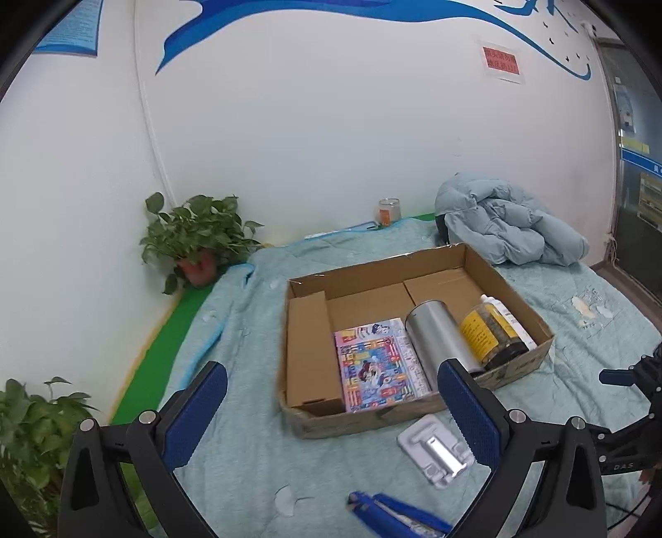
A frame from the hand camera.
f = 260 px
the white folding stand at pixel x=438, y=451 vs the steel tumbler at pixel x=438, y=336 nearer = the white folding stand
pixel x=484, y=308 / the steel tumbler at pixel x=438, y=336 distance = 100 mm
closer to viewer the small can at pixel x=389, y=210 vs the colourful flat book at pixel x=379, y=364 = the colourful flat book
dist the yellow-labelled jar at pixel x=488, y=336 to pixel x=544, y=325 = 125 mm
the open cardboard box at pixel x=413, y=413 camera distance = 332 mm
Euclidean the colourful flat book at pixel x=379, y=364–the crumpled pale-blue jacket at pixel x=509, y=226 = 534 mm
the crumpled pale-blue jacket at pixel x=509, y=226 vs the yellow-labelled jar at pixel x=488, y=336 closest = the yellow-labelled jar
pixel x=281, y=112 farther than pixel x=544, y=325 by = 509 mm
